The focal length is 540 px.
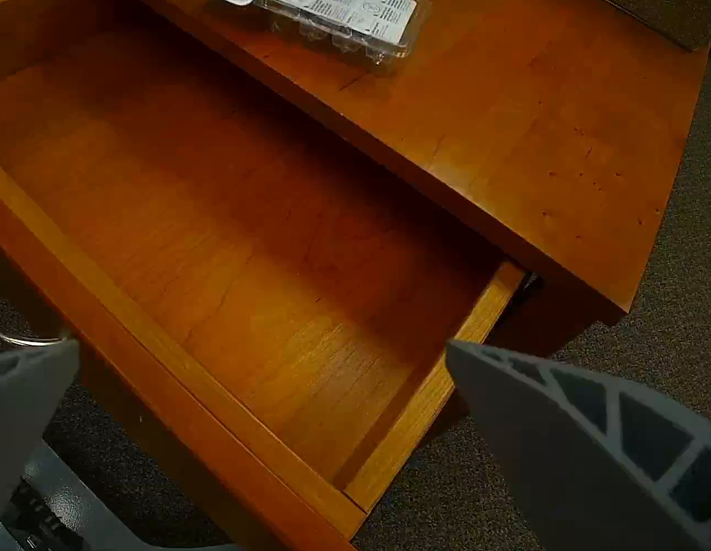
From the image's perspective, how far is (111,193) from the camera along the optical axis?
14.94 inches

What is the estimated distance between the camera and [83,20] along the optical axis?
0.436 metres

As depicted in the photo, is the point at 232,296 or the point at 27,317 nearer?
the point at 27,317

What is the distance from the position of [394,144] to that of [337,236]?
0.333ft

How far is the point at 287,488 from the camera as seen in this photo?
0.240 meters

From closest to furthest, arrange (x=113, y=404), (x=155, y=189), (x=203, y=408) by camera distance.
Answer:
(x=203, y=408) → (x=113, y=404) → (x=155, y=189)

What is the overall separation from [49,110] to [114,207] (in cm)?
12.2

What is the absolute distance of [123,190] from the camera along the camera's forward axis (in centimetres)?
38.5

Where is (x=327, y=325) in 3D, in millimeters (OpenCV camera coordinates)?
(-18, 35, 375)

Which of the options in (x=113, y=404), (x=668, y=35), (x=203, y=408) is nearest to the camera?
(x=203, y=408)

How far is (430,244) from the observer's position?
43.9cm

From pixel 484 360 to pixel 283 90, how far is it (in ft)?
0.997

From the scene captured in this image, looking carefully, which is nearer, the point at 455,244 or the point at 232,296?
the point at 232,296

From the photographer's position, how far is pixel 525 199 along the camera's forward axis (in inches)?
13.62

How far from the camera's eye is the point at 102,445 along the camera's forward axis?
2.449ft

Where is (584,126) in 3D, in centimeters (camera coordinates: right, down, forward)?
(17.4, -10.9, 40.9)

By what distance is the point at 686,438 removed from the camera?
0.070 meters

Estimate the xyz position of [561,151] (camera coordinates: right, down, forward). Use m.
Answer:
(0.146, -0.085, 0.384)

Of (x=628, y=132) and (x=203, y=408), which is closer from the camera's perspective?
(x=203, y=408)

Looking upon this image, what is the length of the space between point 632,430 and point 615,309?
0.266 m

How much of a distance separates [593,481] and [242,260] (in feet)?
1.081

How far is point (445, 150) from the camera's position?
350mm

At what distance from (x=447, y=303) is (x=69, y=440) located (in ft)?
2.020
